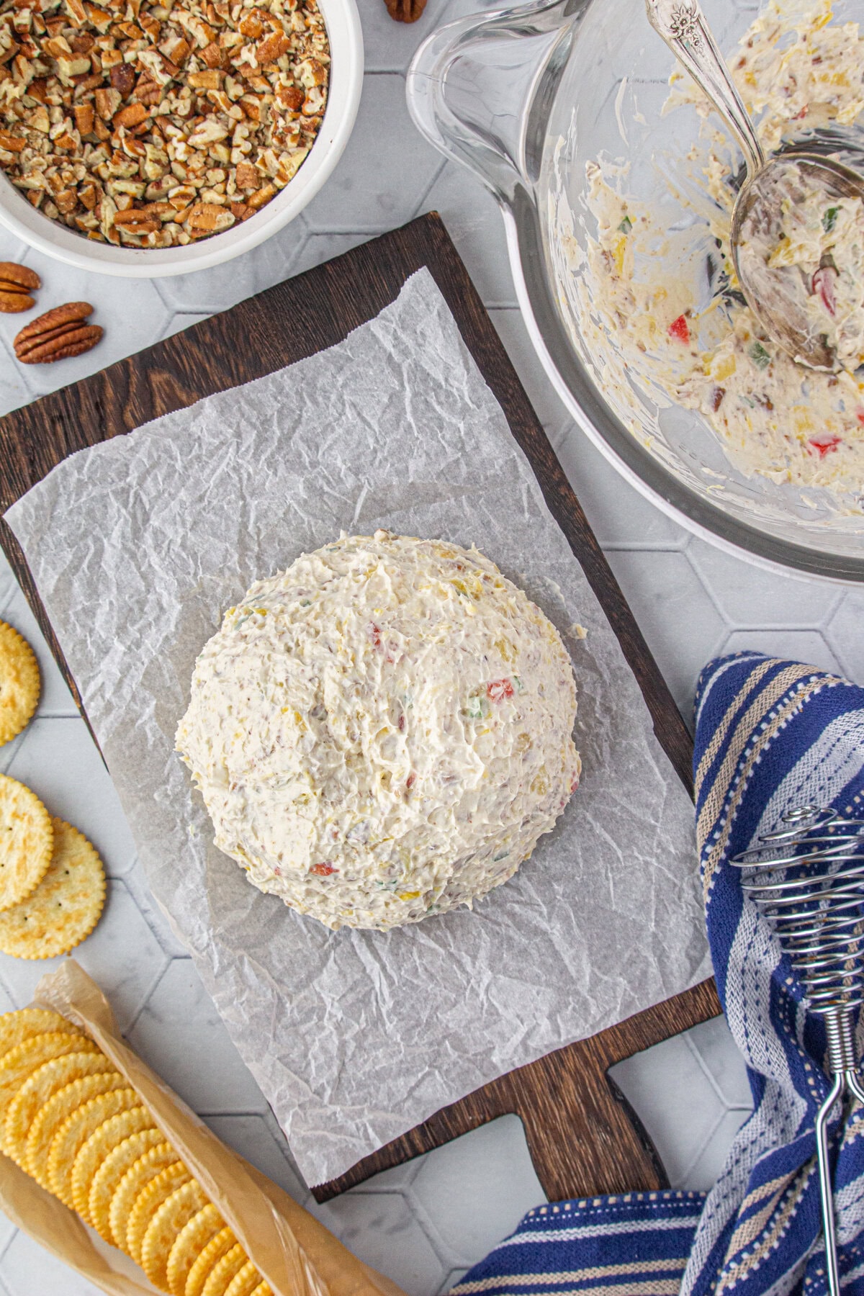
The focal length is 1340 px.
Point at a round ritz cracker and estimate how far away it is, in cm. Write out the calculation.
Location: (103, 1151)
Edge pixels: (73, 1204), (139, 1103)
Size in the image = √((139 - 73)² + (1204 - 1103)²) = 121 px
Actual size ≈ 4.2 cm
Distance = focal length × actual size / size in the image = 1340 × 4.2 / 121 = 46.5 cm
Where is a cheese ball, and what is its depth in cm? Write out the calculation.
Location: (382, 730)
Edge pixels: (231, 855), (534, 605)
Size in the image = √((534 - 231)² + (855 - 605)²) = 393 px
Actual size ≈ 12.7 cm
Distance = focal length × actual size / size in the image = 1340 × 12.7 / 393 = 43.3 cm
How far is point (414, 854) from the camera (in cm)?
43.4
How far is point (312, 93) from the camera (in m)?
0.45
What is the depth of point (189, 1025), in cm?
50.0
